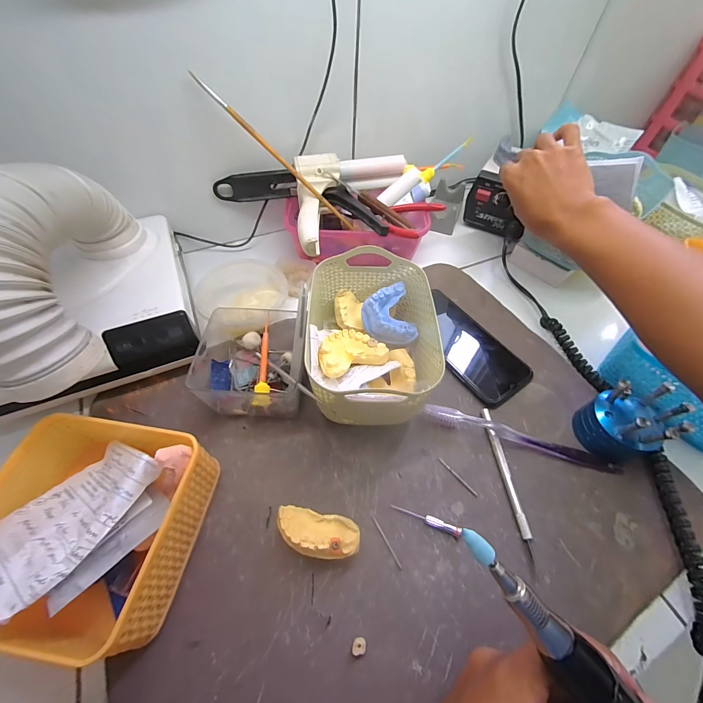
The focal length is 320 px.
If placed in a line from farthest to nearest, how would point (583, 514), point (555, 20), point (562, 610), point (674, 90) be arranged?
1. point (674, 90)
2. point (555, 20)
3. point (583, 514)
4. point (562, 610)

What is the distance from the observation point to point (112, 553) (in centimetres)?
20.9

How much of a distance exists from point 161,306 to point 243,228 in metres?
0.258

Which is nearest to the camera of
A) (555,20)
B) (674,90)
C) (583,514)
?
(583,514)

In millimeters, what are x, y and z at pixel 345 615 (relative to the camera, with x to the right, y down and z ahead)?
(-4, 192, 233)

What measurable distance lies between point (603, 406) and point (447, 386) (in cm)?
14.1

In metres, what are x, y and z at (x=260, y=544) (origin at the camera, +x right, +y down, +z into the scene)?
(-0.073, 0.154, 0.255)

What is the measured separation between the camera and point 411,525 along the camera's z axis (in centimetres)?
26.9

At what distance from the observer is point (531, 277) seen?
47.1 centimetres

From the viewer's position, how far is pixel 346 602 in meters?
0.237

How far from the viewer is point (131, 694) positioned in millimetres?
207

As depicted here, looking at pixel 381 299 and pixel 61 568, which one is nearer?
pixel 61 568

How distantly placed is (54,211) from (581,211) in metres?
0.458

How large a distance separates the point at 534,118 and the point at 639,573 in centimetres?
69.1

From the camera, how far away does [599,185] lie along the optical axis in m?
0.390

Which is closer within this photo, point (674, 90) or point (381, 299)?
point (381, 299)

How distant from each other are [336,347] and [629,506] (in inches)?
11.89

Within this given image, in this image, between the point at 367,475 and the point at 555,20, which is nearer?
the point at 367,475

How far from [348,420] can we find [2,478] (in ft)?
0.834

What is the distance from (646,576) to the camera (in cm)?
25.4

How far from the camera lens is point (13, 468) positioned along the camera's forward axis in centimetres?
23.0

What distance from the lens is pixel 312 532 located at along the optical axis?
24.3cm

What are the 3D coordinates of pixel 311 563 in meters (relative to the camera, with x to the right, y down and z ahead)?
(-0.031, 0.166, 0.250)
